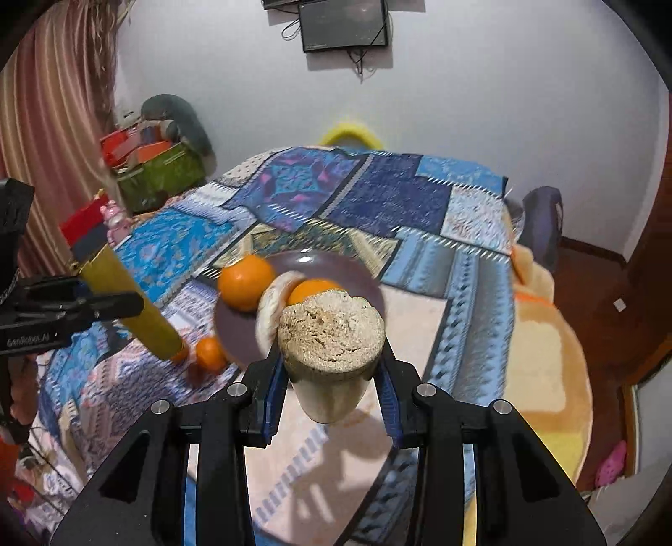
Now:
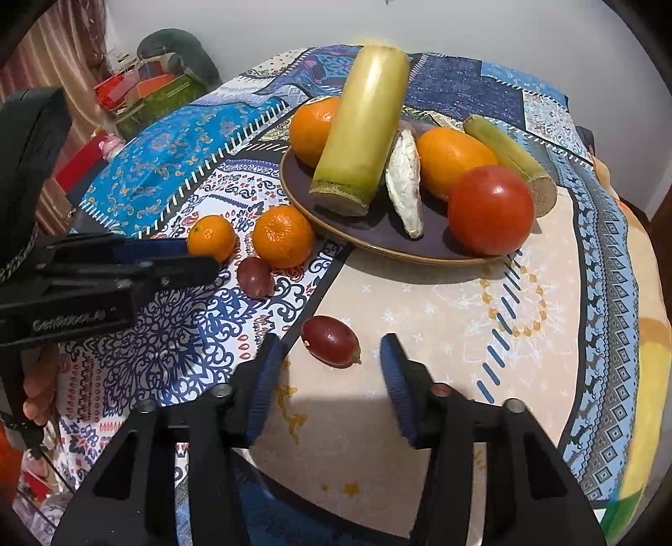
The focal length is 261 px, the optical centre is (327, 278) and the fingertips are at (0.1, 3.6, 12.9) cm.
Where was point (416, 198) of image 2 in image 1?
[270, 338]
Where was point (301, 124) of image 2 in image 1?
[224, 278]
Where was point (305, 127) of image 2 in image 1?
[224, 284]
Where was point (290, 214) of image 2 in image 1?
[212, 343]
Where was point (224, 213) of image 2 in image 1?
[183, 328]
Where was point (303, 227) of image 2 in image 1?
[217, 352]
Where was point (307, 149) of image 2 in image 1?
[227, 297]
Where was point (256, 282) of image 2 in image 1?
[195, 377]
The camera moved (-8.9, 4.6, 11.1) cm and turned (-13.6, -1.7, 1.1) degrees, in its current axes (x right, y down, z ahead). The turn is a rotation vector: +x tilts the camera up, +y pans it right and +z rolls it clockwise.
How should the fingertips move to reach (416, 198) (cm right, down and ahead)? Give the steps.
Match in image 1: (270, 338)
Lens distortion: small
Without the rotation = (270, 338) rotated by (13.6, 1.7, -1.1) degrees = (280, 276)
Disparity in x = 280 - 416 = -136 px
Pixels from centre = 280 - 327 = -47 px
Depth = (focal length * move right - pixels from centre * move ahead) / disparity = (261 * (-8.9) - (-47) * 11.1) / (-136) = (-2322.9 - (-521.7)) / (-136) = -1801.2 / (-136) = 13.2 cm
Right of the camera ~ 4.9 cm
Down from the camera ~ -4.4 cm
From the fingertips = (right, down, depth) - fingertips = (4.9, -4.4, 13.2) - (0.1, 3.6, 12.9) = (4.8, -8.0, 0.3) cm
Would the fingertips close on that exact spot? no
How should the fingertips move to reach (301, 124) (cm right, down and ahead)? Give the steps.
Match in image 1: (224, 278)
Lens distortion: too large to triangulate
Depth ~ 15.4 cm
Right of the camera ~ -1.8 cm
Down from the camera ~ -10.4 cm
From the fingertips = (right, down, depth) - fingertips = (-1.8, -10.4, 15.4) - (0.1, 3.6, 12.9) = (-1.9, -14.0, 2.5) cm
Would the fingertips close on that exact spot? no
